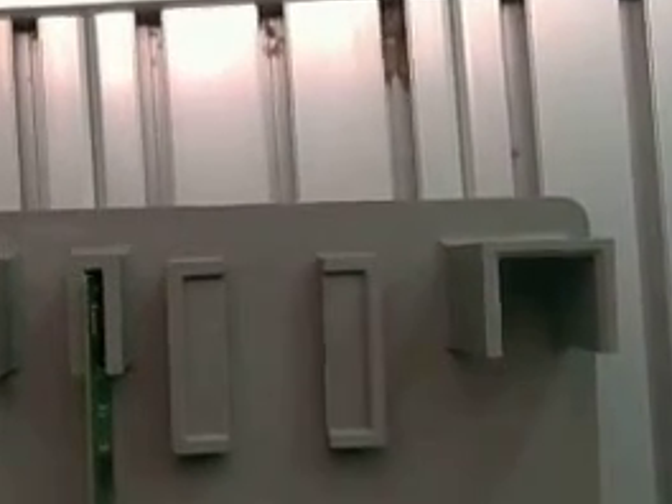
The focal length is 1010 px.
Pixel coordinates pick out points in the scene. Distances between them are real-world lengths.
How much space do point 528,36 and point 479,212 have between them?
0.203 ft

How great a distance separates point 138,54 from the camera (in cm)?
32.6

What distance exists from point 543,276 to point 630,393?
0.166 ft

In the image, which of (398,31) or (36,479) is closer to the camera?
(36,479)

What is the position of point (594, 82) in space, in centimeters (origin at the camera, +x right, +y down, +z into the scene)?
(8.4, -5.6, 34.1)

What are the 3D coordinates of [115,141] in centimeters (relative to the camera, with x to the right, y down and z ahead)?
(-7.1, -3.6, 31.9)

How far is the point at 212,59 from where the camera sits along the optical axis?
0.324m

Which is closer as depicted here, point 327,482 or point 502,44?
point 327,482

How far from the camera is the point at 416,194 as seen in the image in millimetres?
335

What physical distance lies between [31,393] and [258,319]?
74mm

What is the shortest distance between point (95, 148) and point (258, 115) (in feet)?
0.176

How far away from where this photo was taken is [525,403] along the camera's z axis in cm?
32.8

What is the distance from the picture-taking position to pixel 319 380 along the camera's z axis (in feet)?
1.041

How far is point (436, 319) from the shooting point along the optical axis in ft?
1.062

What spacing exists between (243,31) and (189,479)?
0.144 m

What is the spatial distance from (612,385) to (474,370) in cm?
4.8

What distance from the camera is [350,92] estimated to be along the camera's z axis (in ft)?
1.082

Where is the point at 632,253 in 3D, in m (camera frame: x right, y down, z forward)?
(0.096, 0.000, 0.342)

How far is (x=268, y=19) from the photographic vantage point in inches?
13.09

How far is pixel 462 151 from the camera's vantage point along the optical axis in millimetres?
337
